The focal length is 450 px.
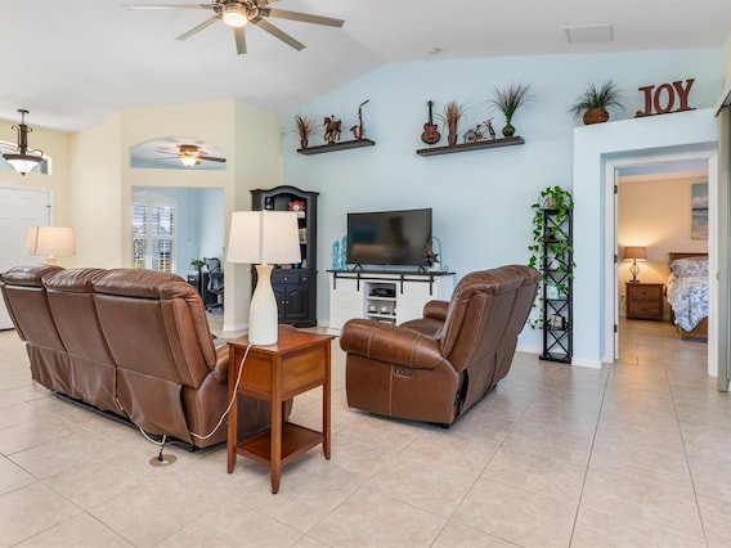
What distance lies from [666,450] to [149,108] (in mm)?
6791

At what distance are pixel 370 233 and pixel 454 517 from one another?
14.6 ft

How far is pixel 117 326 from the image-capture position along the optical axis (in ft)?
8.09

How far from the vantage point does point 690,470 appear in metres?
2.47

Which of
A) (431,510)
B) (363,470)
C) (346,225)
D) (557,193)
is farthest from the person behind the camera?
(346,225)

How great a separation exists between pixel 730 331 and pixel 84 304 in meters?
4.81

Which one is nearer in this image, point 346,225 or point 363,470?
point 363,470

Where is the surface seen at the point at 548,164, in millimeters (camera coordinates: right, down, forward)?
(2066, -1244, 5207)

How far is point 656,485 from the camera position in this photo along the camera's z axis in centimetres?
230

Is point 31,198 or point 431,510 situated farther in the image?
point 31,198

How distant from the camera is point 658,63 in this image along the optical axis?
4.69 metres

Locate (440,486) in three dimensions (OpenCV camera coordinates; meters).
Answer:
(0.37, 1.05, 2.26)

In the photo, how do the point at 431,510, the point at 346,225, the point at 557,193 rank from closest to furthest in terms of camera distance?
the point at 431,510
the point at 557,193
the point at 346,225

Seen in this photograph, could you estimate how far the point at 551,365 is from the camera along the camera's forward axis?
4.74m

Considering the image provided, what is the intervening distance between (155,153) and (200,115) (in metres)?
2.87

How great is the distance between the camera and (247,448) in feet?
7.70

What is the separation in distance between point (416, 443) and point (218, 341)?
56.2 inches

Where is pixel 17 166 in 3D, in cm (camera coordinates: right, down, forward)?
(-443, -137, 563)

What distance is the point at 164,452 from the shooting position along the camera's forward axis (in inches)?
101

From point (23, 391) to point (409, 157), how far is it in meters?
4.88

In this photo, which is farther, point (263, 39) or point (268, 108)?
point (268, 108)

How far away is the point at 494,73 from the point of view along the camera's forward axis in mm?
5482

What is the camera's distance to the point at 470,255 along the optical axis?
5.70 metres
